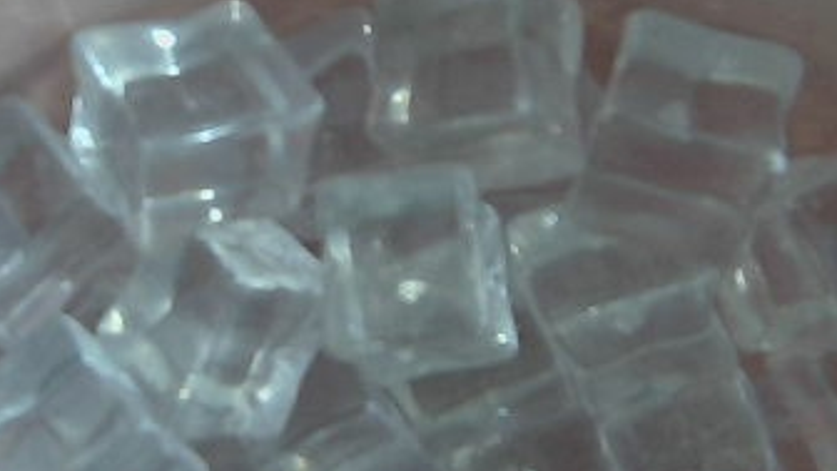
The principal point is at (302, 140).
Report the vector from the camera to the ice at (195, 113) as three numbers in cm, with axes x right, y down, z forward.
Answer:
[-1.3, -0.3, 14.2]
